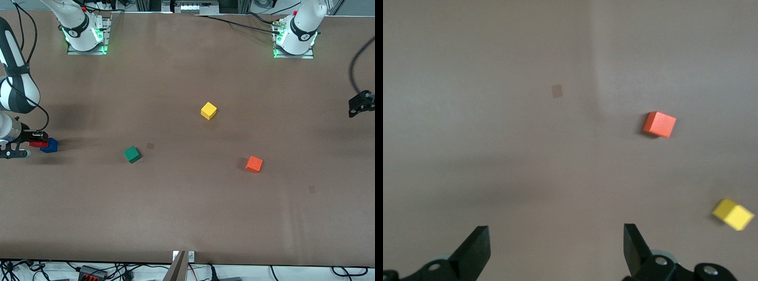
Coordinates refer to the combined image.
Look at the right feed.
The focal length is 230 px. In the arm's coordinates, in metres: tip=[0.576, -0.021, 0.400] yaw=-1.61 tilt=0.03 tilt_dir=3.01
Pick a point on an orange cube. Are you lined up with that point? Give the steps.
Orange cube: at (660, 125)
Spot straight below the gripper: (568, 148)
Gap right in the image ≈ 0.213 m
Gap up in the image ≈ 0.056 m
Image right, in the arm's axes = (cos(yaw), sin(yaw)) = (cos(-1.61), sin(-1.61)) = (-0.039, -0.999)
Image up, in the arm's axes = (-sin(yaw), cos(yaw)) = (0.999, -0.039)
Move = gap right × image right + gap up × image up = 0.213 × (-0.039, -0.999) + 0.056 × (0.999, -0.039) = (0.048, -0.215) m
Target = tip + move = (0.576, -0.021) + (0.048, -0.215) = (0.624, -0.236) m
Length of the move = √(0.048² + (-0.215)²) = 0.220 m
Lined up (within 0.02 m)? 0.220 ≥ 0.02, so no
